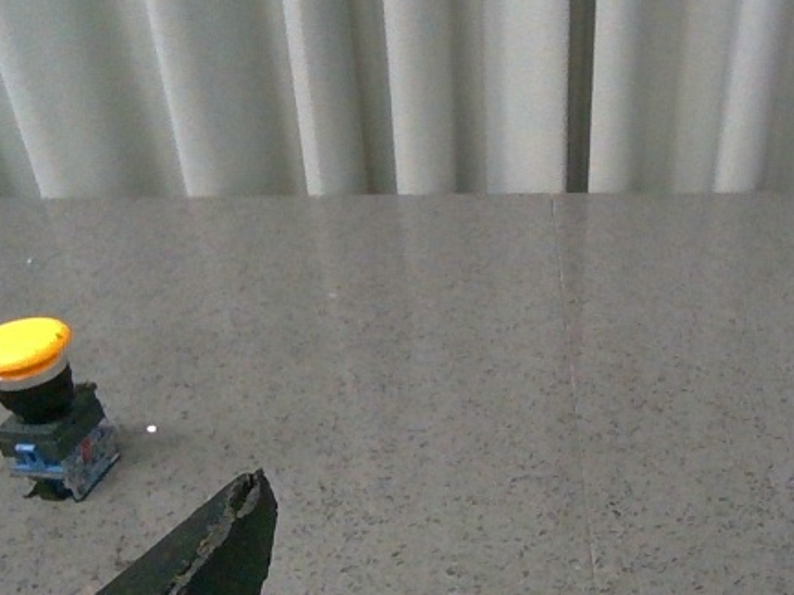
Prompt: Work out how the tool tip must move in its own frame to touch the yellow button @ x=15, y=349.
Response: Left by 20.3 centimeters; down by 8.9 centimeters; forward by 17.8 centimeters

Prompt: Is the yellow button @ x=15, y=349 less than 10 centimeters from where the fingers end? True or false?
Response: False

